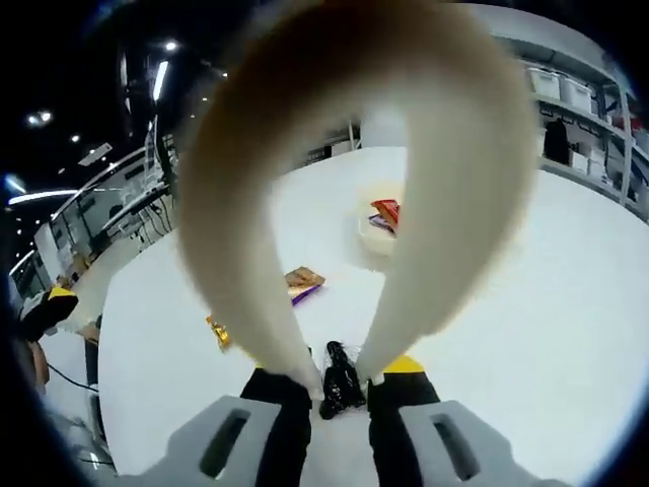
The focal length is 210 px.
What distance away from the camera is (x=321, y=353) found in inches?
5.72

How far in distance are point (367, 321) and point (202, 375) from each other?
0.486ft

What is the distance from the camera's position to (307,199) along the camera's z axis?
0.430 meters

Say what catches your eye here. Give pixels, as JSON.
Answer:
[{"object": "shallow cream container", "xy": [377, 231]}, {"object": "white table", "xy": [527, 335]}, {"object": "small black packet", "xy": [341, 373]}]

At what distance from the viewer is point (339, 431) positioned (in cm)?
9.4

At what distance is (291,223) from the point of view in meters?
0.339

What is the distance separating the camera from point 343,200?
39.4cm

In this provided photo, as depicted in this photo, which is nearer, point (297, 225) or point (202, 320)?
point (202, 320)

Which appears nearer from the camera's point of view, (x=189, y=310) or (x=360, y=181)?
(x=189, y=310)

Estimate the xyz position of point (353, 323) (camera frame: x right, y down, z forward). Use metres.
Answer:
(0.013, 0.055, 0.164)

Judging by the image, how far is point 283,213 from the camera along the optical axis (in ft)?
1.262

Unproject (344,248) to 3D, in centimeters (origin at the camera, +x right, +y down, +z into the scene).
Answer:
(0.9, -0.7, 25.6)

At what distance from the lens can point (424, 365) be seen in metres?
0.122

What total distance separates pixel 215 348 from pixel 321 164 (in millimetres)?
739

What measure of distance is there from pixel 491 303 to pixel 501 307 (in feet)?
0.036

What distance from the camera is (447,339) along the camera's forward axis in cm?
13.4

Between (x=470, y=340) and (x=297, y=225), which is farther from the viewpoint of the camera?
(x=297, y=225)

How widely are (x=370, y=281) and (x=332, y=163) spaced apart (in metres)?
0.651
